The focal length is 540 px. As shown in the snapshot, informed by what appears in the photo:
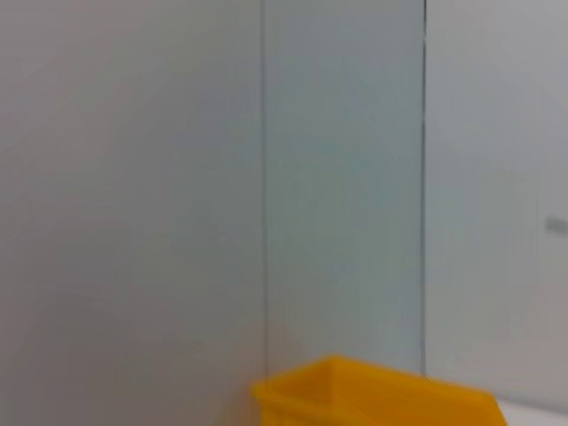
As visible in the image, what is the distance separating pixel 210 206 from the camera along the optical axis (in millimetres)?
506

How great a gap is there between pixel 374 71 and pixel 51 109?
1.576ft

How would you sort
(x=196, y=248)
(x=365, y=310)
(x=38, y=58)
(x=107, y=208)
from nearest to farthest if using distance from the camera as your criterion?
1. (x=38, y=58)
2. (x=107, y=208)
3. (x=196, y=248)
4. (x=365, y=310)

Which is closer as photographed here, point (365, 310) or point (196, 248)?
point (196, 248)

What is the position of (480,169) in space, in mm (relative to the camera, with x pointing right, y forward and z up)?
(306, 823, 69)

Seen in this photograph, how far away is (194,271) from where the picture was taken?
0.49m

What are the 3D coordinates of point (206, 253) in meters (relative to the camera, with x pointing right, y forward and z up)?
(-0.067, 0.504, -0.036)

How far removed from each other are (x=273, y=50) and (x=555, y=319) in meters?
0.56

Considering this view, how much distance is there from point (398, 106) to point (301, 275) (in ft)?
1.07

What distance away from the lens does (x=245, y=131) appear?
0.54 m

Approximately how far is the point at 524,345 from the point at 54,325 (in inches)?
26.71

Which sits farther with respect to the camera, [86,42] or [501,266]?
[501,266]

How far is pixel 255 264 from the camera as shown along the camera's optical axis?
561 millimetres

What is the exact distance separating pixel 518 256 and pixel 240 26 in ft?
1.76

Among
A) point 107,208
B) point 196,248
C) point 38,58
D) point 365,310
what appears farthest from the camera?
point 365,310

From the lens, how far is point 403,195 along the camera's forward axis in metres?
0.84

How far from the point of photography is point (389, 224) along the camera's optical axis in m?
0.80

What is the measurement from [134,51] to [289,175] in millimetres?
229

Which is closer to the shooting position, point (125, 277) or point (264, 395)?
point (125, 277)

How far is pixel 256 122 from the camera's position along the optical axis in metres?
0.55

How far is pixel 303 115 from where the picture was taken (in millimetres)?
615

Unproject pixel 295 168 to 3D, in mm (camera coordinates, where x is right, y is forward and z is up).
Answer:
(20, 609, 53)

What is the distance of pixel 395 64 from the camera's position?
787 millimetres
